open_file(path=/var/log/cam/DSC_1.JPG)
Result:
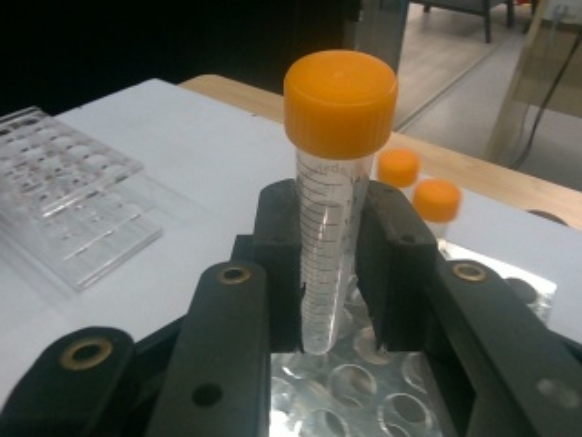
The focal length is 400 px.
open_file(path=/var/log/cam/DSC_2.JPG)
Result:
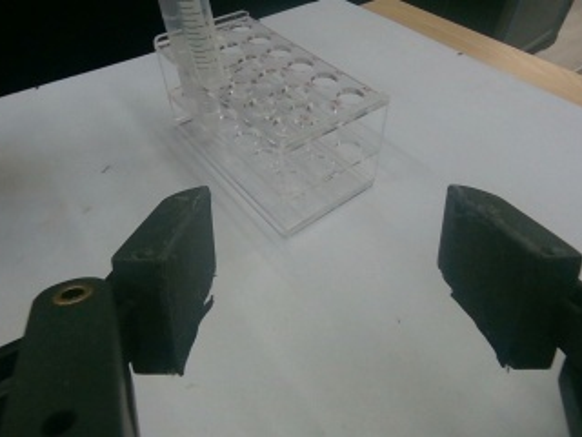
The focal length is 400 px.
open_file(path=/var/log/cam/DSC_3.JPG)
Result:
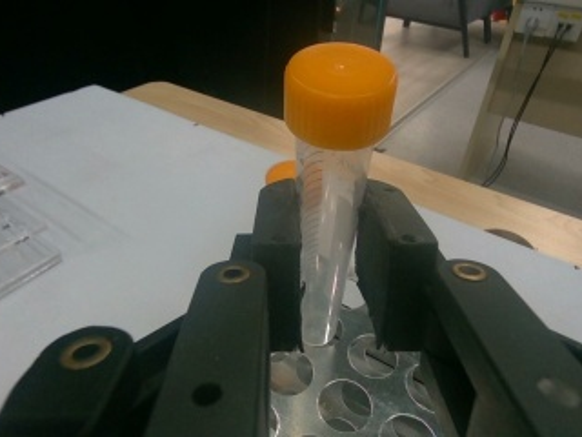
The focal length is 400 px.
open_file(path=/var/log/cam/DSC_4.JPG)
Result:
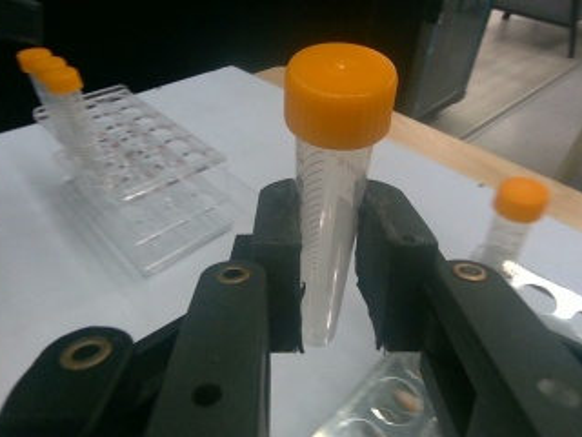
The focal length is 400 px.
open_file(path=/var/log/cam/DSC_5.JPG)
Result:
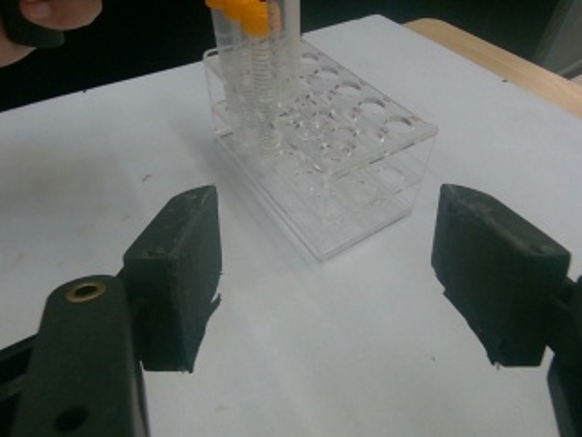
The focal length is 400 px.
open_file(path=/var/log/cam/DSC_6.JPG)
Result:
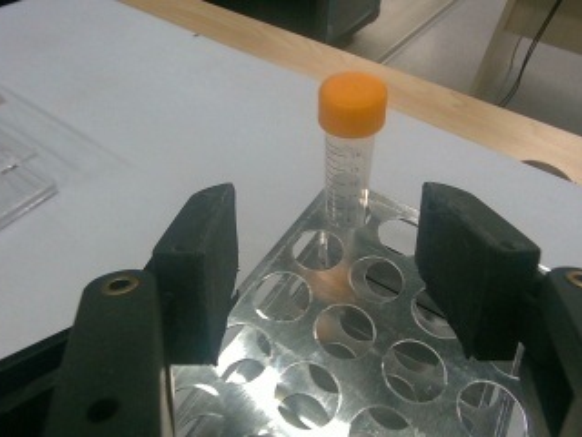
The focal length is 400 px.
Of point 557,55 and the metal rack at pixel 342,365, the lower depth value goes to the metal rack at pixel 342,365.
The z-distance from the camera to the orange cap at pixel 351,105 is 11.5 centimeters.
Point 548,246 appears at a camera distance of 24.4 centimeters.
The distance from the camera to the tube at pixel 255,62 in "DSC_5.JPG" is 23.9 centimeters.
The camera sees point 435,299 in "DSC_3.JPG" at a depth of 7.2 centimeters.
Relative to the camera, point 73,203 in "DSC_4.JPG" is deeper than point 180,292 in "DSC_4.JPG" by 6.9 centimeters.
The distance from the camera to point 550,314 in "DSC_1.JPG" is 27.8 centimeters.
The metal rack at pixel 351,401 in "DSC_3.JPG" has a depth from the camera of 13.9 centimeters.
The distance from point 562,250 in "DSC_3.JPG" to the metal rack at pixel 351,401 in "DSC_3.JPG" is 29.6 centimeters.
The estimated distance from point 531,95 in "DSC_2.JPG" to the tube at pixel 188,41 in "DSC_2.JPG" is 30.9 centimeters.
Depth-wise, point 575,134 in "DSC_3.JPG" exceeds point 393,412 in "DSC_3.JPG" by 108.8 centimeters.
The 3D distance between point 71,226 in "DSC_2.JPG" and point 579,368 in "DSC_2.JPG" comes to 27.6 centimeters.
